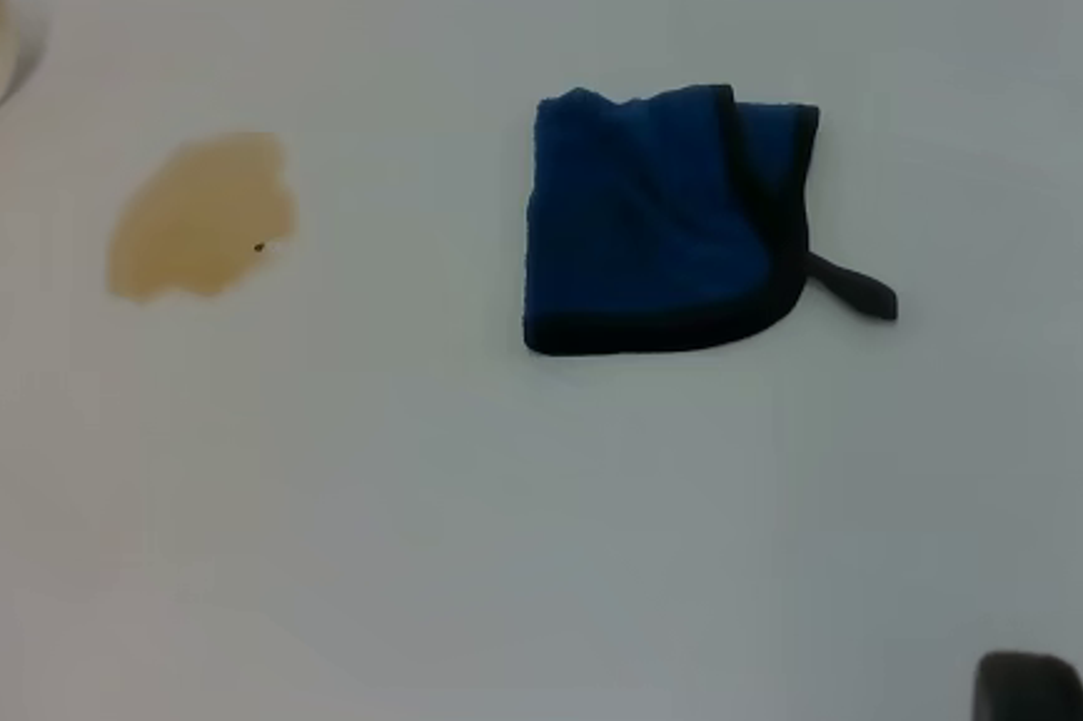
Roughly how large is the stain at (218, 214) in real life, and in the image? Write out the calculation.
True size: about 6.9 cm
Edge pixels: (118, 222), (295, 208)
Size in the image = sqrt((295 - 118)^2 + (222 - 208)^2) = 178 px
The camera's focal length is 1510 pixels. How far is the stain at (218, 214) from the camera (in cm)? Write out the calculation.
Depth = focal length * true size / size in the image = 1510 * 6.9 / 178 = 58.5 cm
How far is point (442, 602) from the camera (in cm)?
50.0
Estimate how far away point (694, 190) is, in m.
0.584
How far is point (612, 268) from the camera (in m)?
0.568
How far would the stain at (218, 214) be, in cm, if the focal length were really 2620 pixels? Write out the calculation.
Depth = focal length * true size / size in the image = 2620 * 6.9 / 178 = 101.6 cm
